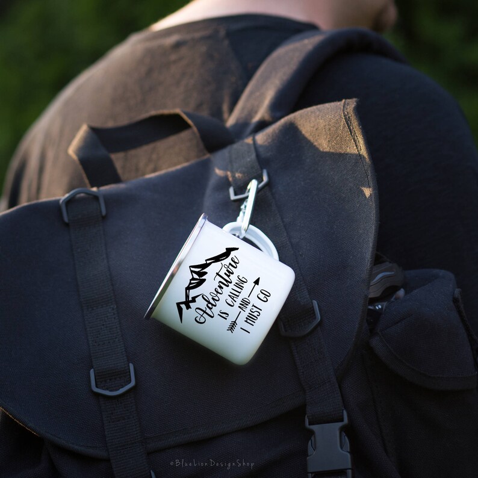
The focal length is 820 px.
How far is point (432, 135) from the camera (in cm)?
68.3
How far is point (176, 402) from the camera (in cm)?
56.9
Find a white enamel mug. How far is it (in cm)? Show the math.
Position in the image: (223, 292)
Endpoints: (167, 274), (279, 310)
Span in the image = sqrt((279 - 167)^2 + (310 - 274)^2) = 118 px
Actual span ≈ 7.9 cm
Distance = focal length * actual span / span in the image = 820 * 7.9 / 118 = 54.9 cm
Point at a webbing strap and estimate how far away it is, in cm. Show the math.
Position in the image: (139, 136)
Endpoints: (71, 156), (220, 121)
Span in the image = sqrt((220 - 71)^2 + (156 - 121)^2) = 153 px
Actual span ≈ 12.8 cm
Distance = focal length * actual span / span in the image = 820 * 12.8 / 153 = 68.6 cm
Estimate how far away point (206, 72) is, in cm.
75.9
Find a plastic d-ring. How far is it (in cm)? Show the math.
Position in the image: (115, 391)
Endpoints: (91, 387), (135, 381)
Span in the image = sqrt((135 - 91)^2 + (387 - 381)^2) = 44 px
Actual span ≈ 3.1 cm
Distance = focal length * actual span / span in the image = 820 * 3.1 / 44 = 57.8 cm
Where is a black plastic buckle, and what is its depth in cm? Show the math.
Position in the image: (81, 192)
Endpoints: (59, 204), (103, 197)
Span in the image = sqrt((103 - 59)^2 + (204 - 197)^2) = 45 px
Actual span ≈ 3.4 cm
Distance = focal length * actual span / span in the image = 820 * 3.4 / 45 = 62.0 cm
